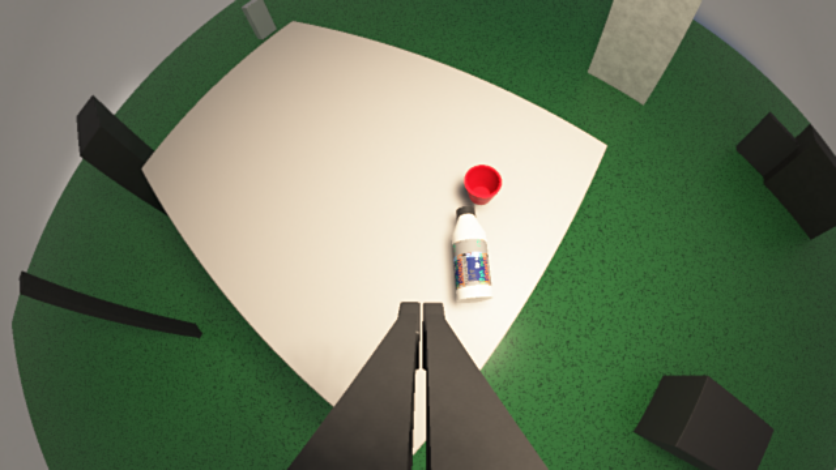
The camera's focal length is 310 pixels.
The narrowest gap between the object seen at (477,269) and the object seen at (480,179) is 1.5 centimetres.
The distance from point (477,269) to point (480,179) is 16.4 centimetres.
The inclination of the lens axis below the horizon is 68 deg.
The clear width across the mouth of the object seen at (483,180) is 5.2 centimetres.
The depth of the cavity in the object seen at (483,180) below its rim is 4.6 centimetres.
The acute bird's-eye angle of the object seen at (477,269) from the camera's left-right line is 87 deg.
